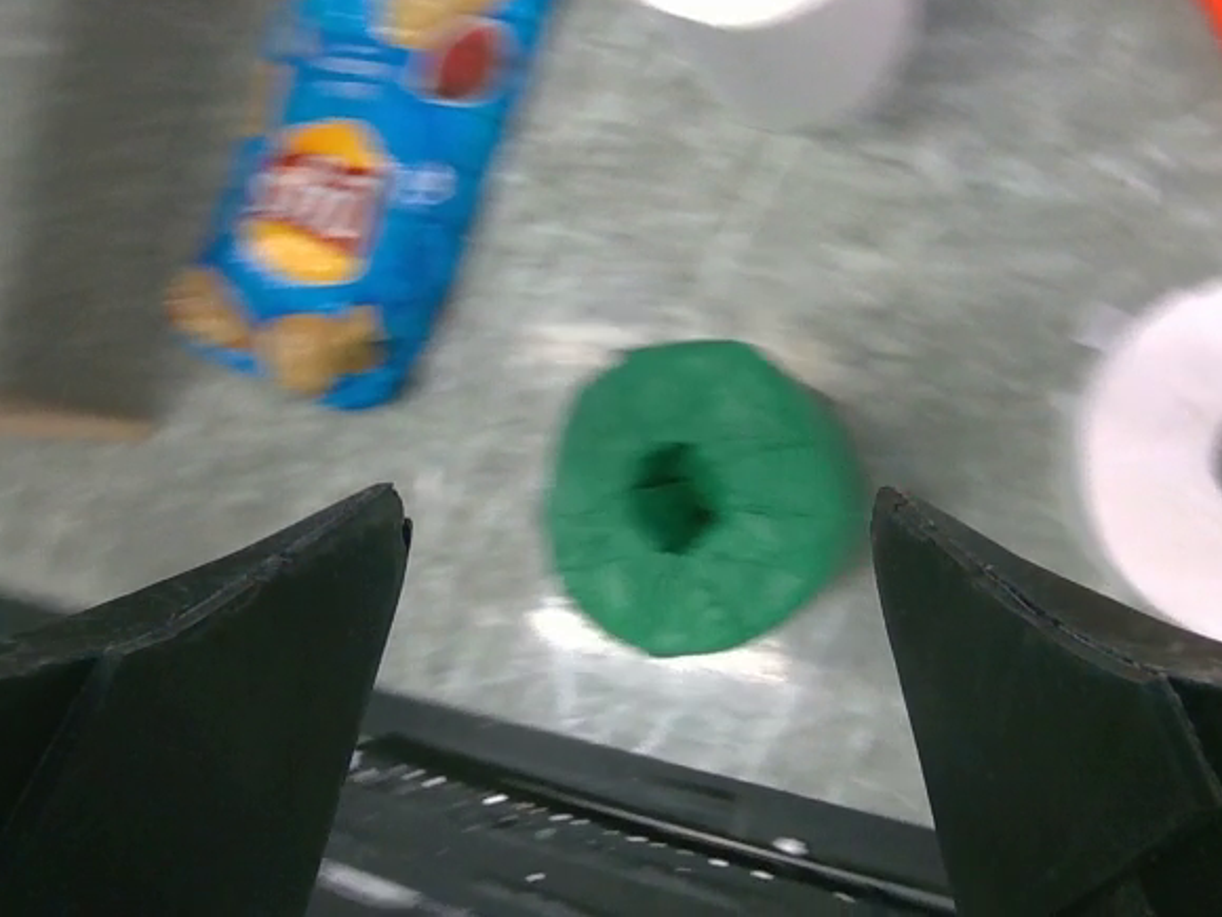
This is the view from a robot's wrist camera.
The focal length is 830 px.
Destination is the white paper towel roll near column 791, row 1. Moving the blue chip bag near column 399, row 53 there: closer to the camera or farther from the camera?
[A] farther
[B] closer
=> B
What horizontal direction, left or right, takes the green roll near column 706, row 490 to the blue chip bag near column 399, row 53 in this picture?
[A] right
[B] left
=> B
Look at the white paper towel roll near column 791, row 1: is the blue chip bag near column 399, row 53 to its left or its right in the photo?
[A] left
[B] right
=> A
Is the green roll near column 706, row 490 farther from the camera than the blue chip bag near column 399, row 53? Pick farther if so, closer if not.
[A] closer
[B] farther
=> A
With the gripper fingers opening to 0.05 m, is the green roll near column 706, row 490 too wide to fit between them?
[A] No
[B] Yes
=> B
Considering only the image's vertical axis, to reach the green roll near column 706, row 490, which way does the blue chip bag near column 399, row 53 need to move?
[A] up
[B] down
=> B
